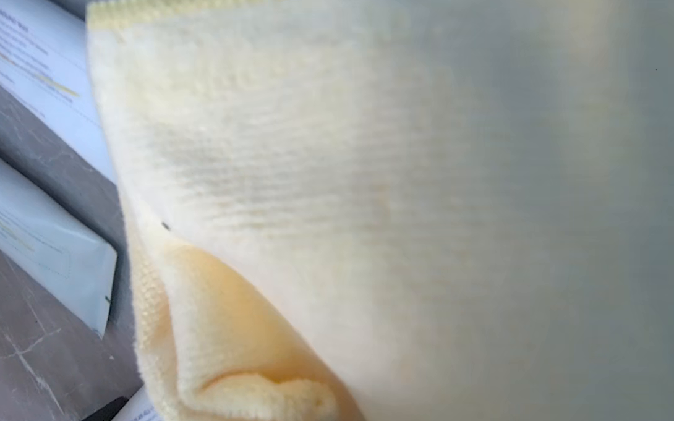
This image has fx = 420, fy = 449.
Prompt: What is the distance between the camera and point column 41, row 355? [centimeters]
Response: 24

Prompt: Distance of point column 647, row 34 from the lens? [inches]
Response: 3

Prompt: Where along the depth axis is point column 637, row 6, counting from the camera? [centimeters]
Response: 7

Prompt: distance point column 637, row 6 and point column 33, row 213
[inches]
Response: 9

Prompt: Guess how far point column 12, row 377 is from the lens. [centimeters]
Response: 27

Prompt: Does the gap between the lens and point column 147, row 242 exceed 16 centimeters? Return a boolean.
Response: false

